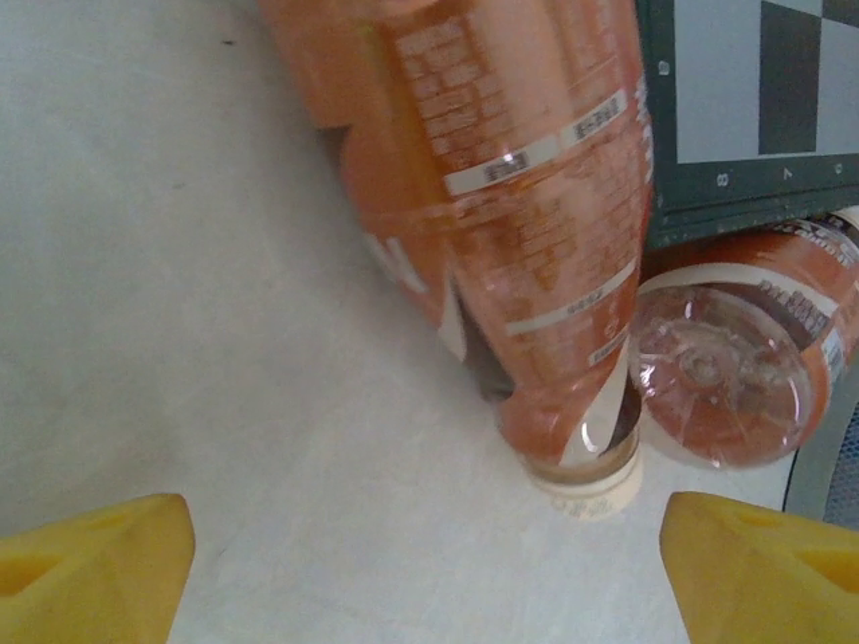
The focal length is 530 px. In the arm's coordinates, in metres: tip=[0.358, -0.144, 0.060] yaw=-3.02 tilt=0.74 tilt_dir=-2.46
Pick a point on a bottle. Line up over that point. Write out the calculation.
Bottle: pixel (746, 325)
Spot straight below the gripper: (324, 464)
Offset right in the picture ≈ 0.080 m
Offset up in the picture ≈ 0.031 m
Picture right, in the arm's axes = (cos(yaw), sin(yaw)) = (cos(-3.02), sin(-3.02)) = (-0.993, -0.121)
Picture up, in the arm's axes = (-sin(yaw), cos(yaw)) = (0.121, -0.993)
Move = offset right · picture right + offset up · picture up = 0.080 · (-0.993, -0.121) + 0.031 · (0.121, -0.993) = (-0.076, -0.040) m
Goal = tip + move = (0.358, -0.144) + (-0.076, -0.040) = (0.282, -0.184) m
Length of the move = √((-0.076)² + (-0.040)²) = 0.086 m
Lined up before the move (within 0.02 m)? 0.086 ≥ 0.02, so no
